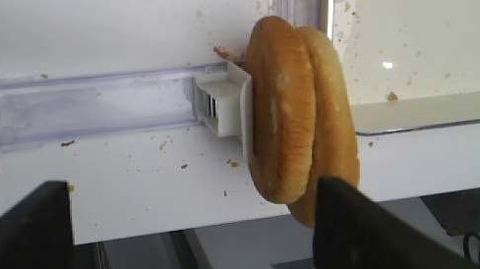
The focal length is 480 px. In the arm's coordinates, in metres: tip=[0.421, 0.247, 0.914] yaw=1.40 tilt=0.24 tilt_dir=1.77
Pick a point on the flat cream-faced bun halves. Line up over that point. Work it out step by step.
Flat cream-faced bun halves: at (299, 121)
Where the gripper would land: (128, 80)
Offset right in the picture ≈ 0.056 m
Offset up in the picture ≈ 0.001 m
Picture right, in the arm's axes = (cos(yaw), sin(yaw)) = (cos(1.40), sin(1.40)) = (0.170, 0.985)
Picture up, in the arm's axes = (-sin(yaw), cos(yaw)) = (-0.985, 0.170)
Move = offset right * picture right + offset up * picture up = 0.056 * (0.170, 0.985) + 0.001 * (-0.985, 0.170) = (0.009, 0.055) m
Target = tip + move = (0.421, 0.247) + (0.009, 0.055) = (0.430, 0.302) m
Length of the move = sqrt(0.009^2 + 0.055^2) = 0.056 m
Lined up before the move (within 0.02 m)? 0.056 >= 0.02, so no
